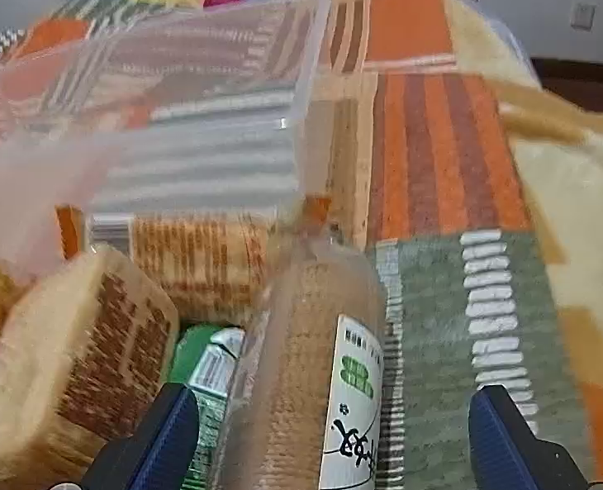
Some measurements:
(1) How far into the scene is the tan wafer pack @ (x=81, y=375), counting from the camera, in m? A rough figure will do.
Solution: Approximately 0.12m.
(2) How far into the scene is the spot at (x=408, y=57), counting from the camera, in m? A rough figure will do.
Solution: Approximately 0.52m.
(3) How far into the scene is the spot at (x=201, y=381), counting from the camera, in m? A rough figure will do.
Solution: Approximately 0.15m.
